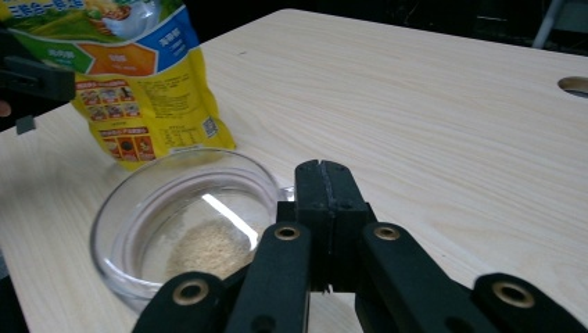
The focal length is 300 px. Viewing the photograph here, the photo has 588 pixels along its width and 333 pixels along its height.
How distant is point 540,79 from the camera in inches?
14.07

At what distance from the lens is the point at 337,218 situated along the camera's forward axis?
0.078 m

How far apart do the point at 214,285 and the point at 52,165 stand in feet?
1.248

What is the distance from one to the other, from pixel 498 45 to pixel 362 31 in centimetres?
20.7

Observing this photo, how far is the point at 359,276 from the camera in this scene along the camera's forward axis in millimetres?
78

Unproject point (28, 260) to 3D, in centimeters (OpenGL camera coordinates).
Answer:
(-21.9, -7.8, -24.7)

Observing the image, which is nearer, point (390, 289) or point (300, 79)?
point (390, 289)

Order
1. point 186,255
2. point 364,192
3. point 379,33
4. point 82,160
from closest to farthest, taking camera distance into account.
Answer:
point 186,255 < point 364,192 < point 82,160 < point 379,33

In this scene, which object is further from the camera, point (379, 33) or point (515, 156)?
point (379, 33)

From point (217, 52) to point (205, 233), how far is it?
438mm

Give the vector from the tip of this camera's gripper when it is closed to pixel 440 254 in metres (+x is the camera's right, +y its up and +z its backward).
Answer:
(0.094, -0.056, -0.098)

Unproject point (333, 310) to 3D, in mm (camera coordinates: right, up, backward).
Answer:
(26, -92, -191)

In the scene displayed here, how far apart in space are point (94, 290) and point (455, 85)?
0.421m

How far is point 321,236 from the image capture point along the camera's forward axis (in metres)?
0.080

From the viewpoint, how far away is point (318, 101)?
37.1 centimetres

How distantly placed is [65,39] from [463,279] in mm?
337

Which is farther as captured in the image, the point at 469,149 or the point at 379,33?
the point at 379,33

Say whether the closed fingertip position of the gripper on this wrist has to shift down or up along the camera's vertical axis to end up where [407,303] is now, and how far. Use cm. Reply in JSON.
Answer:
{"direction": "down", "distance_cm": 1.6}

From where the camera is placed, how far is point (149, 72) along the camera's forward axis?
243mm

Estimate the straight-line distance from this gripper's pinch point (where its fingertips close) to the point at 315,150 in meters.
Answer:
0.195

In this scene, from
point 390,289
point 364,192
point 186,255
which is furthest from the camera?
point 364,192

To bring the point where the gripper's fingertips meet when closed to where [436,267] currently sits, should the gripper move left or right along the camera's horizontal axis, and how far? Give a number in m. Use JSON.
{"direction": "right", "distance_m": 0.019}

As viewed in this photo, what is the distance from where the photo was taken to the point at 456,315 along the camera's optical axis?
48 millimetres

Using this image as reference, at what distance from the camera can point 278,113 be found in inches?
14.33

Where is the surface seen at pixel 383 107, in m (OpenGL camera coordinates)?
(0.104, 0.068, -0.348)

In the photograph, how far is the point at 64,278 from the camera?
0.230m

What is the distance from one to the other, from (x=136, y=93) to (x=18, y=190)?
0.591 feet
